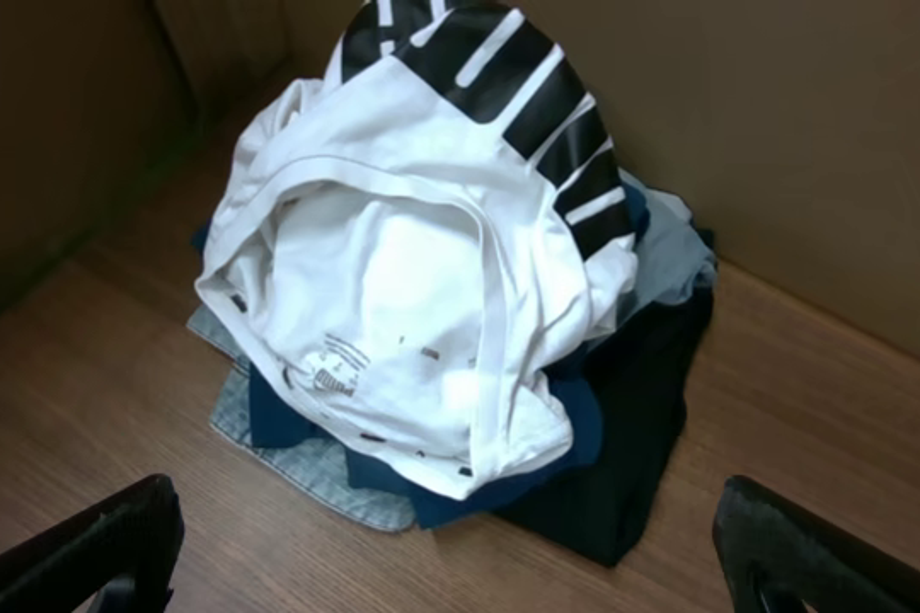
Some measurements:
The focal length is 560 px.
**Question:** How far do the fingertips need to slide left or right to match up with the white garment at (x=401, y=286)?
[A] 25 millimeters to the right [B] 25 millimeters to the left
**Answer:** B

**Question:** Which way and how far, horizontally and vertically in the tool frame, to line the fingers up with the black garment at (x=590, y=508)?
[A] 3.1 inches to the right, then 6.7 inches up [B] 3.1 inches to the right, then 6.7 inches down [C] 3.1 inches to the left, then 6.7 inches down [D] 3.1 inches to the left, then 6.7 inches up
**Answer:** B

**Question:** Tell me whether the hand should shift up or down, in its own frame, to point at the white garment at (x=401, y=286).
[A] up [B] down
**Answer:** B

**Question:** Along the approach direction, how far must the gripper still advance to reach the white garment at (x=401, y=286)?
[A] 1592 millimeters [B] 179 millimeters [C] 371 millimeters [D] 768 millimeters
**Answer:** B

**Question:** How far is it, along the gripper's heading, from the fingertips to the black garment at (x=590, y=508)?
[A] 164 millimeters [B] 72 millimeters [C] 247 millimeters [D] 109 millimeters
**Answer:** A

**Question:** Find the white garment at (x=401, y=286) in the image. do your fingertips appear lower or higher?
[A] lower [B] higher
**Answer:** A

